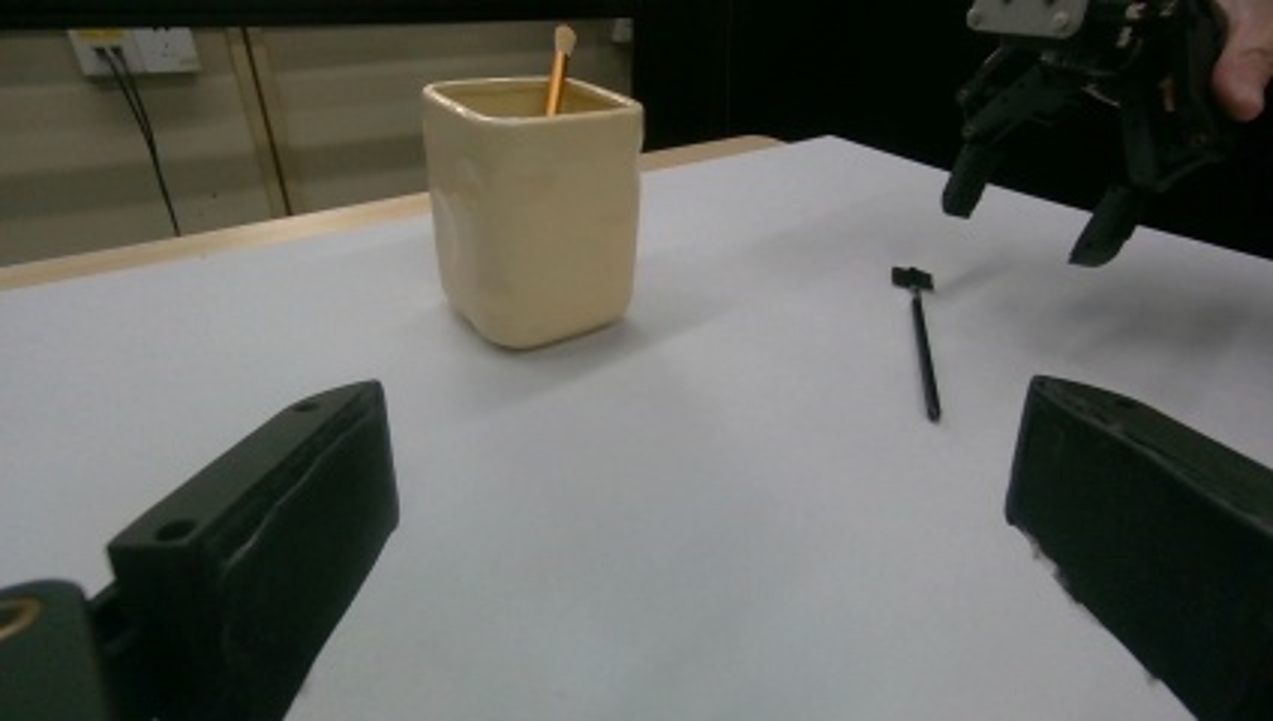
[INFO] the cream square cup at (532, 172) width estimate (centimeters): 10
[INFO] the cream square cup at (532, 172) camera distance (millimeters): 265
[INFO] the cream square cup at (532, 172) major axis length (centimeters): 14
